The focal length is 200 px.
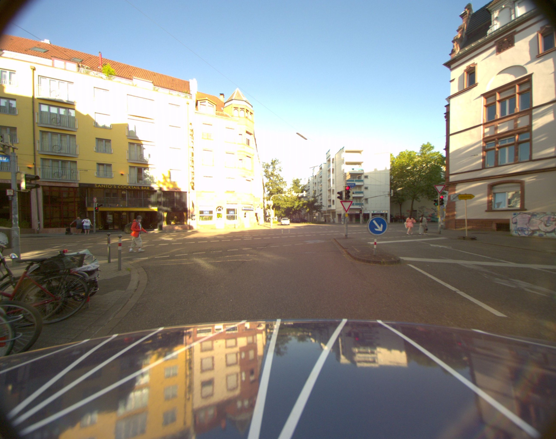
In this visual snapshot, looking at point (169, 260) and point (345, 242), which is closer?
point (169, 260)

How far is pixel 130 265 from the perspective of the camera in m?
7.09

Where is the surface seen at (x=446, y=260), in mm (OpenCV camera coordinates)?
(6020, 1405, 7028)

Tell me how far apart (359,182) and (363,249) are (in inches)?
1644

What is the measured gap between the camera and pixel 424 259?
24.1ft

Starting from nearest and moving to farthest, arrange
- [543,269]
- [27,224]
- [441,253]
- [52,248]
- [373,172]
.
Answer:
[543,269], [441,253], [52,248], [27,224], [373,172]

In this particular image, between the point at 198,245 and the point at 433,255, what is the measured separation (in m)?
11.4

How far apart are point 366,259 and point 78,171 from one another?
94.0 feet

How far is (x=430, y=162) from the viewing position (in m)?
45.0

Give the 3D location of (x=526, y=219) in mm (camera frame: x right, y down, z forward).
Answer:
(16023, -146, 12664)

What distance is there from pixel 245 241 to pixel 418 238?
41.8ft

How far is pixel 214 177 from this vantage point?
2659 cm

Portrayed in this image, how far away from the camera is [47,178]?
19.5 meters

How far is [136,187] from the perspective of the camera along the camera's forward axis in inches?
891

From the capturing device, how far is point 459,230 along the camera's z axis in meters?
19.2

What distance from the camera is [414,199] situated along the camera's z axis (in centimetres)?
5082

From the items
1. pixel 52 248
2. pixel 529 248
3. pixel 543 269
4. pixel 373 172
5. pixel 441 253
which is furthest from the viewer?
pixel 373 172

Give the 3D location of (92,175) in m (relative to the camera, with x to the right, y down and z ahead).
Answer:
(-20.15, -4.94, 21.10)

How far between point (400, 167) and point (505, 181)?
33111 mm

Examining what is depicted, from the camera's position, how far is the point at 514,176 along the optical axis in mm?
15943

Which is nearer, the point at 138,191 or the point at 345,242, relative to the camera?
the point at 345,242

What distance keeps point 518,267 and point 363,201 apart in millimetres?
43949

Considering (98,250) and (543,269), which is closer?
(543,269)
